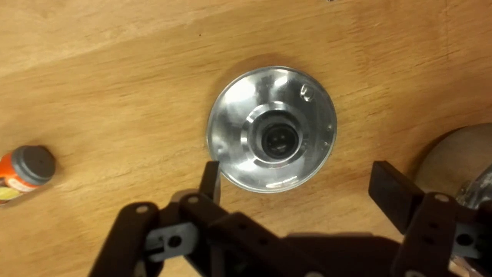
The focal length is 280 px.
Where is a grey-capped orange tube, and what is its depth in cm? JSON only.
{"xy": [30, 167], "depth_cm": 17.7}
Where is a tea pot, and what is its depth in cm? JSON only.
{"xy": [481, 189], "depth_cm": 18.2}
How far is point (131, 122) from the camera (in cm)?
19.9
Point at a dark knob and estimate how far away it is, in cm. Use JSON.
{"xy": [280, 141], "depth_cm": 18.9}
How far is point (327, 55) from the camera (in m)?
0.201
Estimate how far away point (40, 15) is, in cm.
17.2
